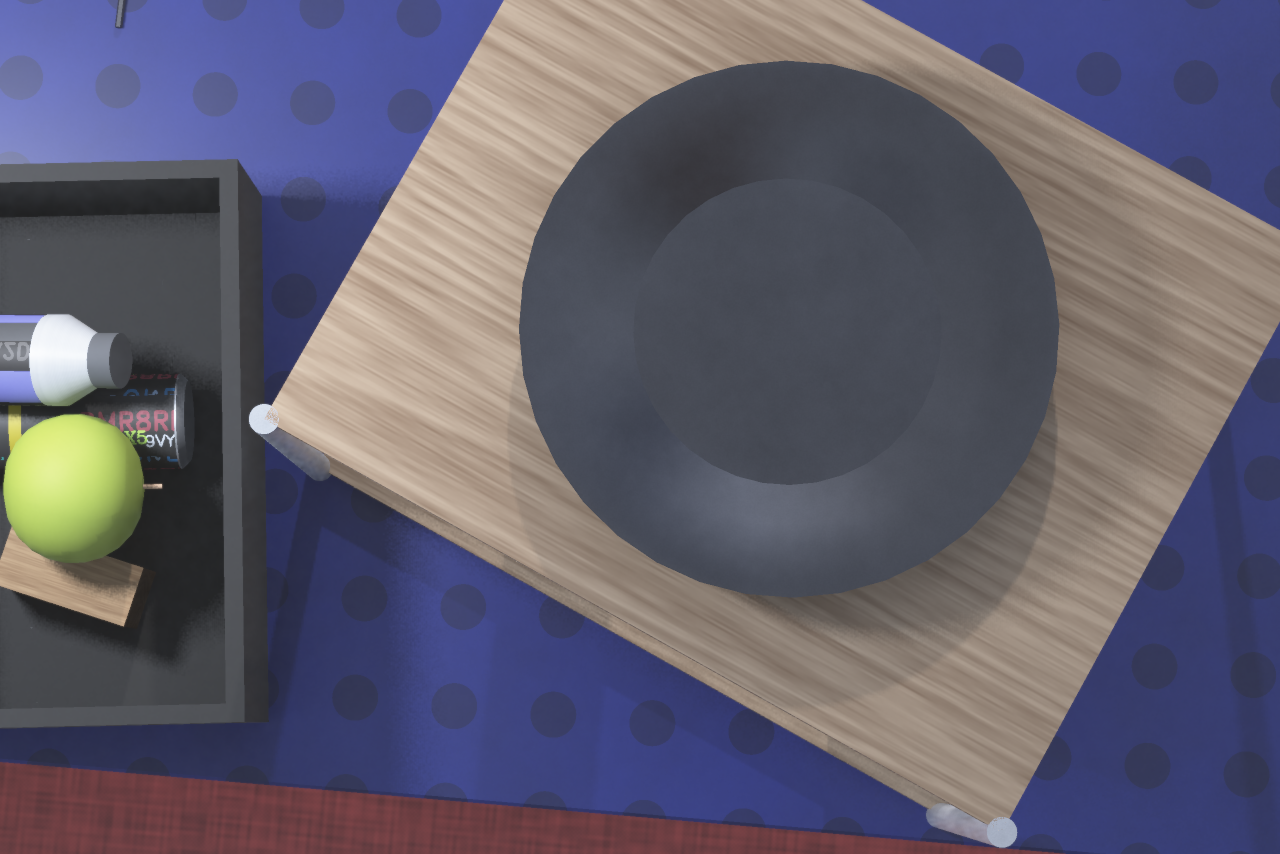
Operator: Width across the plate, please. Use meters. Just the number.
Robot: 0.25
Operator: How far is the block at column 78, row 583 to the plate at column 789, row 329, in meters? Just the number.
Robot: 0.47
